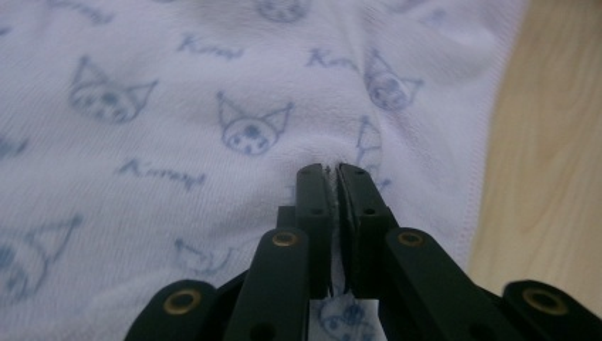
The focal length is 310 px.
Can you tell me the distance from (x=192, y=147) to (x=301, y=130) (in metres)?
0.04

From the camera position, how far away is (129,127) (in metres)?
0.10

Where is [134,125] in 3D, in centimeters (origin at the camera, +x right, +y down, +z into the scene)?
(-5.7, -1.5, 10.4)

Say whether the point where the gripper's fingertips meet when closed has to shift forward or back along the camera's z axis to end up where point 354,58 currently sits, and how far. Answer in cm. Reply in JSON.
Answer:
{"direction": "forward", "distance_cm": 2.2}

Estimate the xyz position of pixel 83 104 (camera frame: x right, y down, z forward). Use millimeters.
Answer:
(-74, -23, 104)

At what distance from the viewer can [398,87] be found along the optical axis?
13.3cm

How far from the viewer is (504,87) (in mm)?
167

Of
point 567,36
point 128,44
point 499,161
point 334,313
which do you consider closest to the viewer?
point 334,313

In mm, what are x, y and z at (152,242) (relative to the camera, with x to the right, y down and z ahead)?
(-43, 21, 90)

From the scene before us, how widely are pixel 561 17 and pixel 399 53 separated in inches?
5.96

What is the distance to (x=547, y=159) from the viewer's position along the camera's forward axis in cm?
15.1

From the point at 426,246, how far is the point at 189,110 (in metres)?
0.09

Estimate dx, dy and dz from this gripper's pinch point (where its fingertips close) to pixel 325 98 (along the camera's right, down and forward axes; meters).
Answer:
(0.000, -0.035, 0.004)

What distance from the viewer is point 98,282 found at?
8.4 cm

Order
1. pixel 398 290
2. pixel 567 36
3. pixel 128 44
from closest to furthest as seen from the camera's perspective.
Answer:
pixel 398 290 → pixel 128 44 → pixel 567 36

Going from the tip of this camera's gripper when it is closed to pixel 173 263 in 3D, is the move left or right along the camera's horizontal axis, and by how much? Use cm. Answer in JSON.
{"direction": "left", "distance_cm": 4.6}

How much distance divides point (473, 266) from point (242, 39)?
0.12 m

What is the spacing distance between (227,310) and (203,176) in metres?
0.05

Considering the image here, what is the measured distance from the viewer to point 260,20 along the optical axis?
0.14 meters

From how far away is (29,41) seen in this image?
4.51 inches

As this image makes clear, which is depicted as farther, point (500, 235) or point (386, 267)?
point (500, 235)

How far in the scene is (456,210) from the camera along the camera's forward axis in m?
0.10

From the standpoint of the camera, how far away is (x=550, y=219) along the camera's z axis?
13.6cm

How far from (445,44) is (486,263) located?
104 millimetres

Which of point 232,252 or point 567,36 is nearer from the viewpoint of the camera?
point 232,252

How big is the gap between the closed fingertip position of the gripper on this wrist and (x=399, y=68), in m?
0.07
